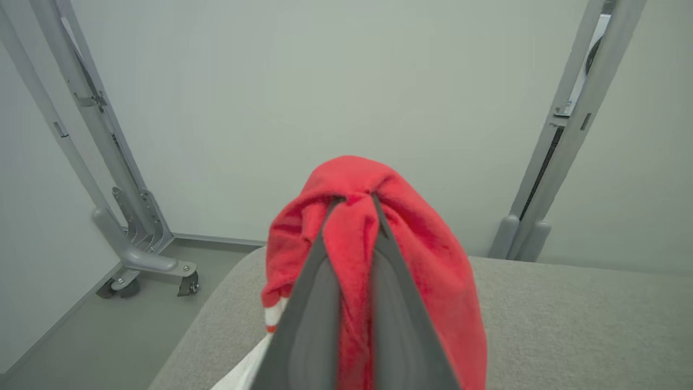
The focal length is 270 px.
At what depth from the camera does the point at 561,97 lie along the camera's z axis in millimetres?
470

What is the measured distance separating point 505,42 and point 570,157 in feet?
0.884

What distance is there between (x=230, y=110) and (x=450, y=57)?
1.506 feet

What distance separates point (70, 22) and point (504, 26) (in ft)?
2.707

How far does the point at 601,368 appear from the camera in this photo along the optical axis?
0.230m

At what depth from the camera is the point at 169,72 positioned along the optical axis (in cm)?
55.5

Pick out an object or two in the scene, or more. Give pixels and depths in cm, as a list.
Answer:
- floor (108, 346): 58.0 cm
- caster (122, 287): 67.1 cm
- pale wall (325, 81): 52.2 cm

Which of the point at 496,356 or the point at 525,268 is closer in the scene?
the point at 496,356

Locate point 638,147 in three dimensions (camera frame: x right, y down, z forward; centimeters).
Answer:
(55.6, -7.4, 47.9)

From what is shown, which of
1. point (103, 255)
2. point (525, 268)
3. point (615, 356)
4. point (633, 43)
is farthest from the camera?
point (103, 255)

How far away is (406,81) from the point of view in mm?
500

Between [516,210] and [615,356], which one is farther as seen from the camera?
[516,210]

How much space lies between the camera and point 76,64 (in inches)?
21.10

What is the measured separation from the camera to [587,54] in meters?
0.430

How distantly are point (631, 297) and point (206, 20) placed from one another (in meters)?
0.784

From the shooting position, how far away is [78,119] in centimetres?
56.2

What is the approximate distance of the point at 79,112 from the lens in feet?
1.848

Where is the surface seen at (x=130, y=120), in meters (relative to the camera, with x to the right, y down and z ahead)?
(-0.528, -0.160, 0.632)
